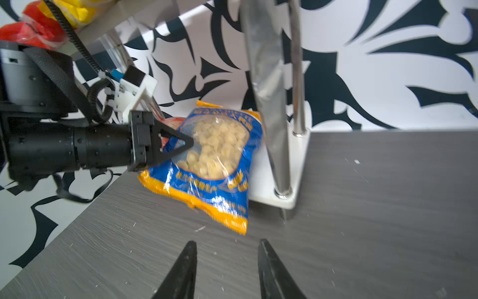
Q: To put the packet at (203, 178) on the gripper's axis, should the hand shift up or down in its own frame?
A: down
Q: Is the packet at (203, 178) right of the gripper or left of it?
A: left
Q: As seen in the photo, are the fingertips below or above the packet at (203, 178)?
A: below
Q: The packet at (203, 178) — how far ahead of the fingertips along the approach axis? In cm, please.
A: approximately 16.3 centimeters
